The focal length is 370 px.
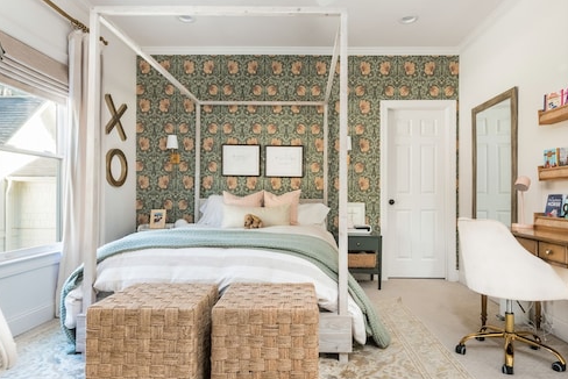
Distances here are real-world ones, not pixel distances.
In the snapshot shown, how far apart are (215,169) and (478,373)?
3.26 m

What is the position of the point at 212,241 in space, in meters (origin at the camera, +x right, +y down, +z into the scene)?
(-0.46, 0.34, 2.45)

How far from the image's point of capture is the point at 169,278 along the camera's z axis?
225 centimetres

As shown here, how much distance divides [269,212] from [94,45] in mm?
1962

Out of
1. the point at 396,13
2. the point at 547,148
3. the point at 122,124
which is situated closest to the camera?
the point at 547,148

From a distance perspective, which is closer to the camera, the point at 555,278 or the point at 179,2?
the point at 555,278

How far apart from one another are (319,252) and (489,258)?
40.1 inches

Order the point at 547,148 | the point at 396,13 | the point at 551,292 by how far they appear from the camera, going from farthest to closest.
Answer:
1. the point at 396,13
2. the point at 547,148
3. the point at 551,292

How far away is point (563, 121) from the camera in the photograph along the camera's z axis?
240 centimetres

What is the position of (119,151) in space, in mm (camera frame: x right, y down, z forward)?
(-1730, -400, 4095)

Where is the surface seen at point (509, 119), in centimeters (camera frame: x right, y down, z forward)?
(196, -61, 312)

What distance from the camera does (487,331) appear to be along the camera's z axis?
2328 millimetres

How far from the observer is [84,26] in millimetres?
3324

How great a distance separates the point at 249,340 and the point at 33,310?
2.07 m

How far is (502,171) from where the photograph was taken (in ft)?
10.6

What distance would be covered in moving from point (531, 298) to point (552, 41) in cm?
186

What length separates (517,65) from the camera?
301cm

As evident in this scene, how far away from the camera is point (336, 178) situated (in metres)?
4.26

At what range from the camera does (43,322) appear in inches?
116

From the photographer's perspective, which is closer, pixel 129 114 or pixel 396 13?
pixel 396 13

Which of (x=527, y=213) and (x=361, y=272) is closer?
(x=527, y=213)

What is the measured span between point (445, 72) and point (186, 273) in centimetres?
362

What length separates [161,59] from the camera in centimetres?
444
